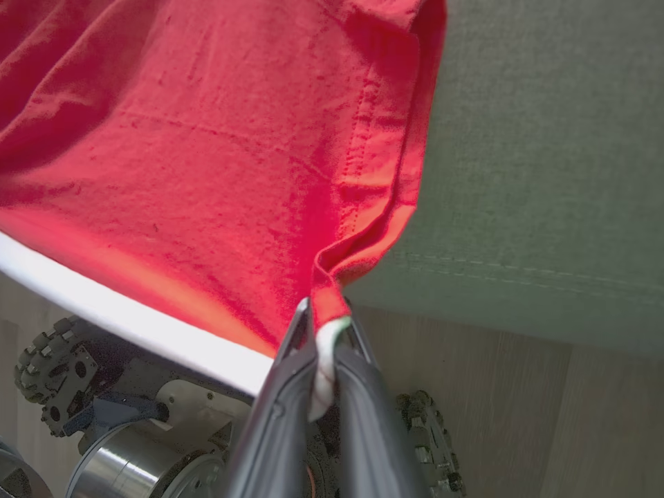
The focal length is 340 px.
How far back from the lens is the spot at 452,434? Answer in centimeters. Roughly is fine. ~45 cm
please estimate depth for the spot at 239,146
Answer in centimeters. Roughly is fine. ~14 cm
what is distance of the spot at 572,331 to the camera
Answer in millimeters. ~142 mm
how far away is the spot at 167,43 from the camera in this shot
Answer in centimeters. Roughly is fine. ~14 cm
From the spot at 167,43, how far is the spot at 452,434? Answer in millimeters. ~506 mm
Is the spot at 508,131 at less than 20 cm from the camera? yep
